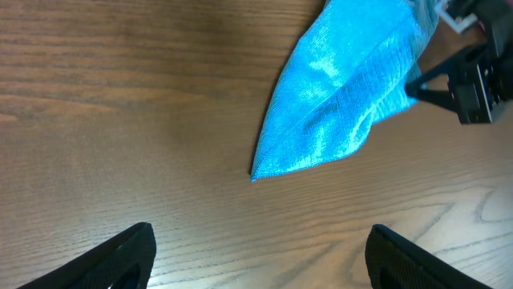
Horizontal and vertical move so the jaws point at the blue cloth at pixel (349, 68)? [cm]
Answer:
10.4 centimetres right, then 2.0 centimetres up.
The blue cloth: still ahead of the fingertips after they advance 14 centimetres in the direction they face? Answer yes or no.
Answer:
Yes.
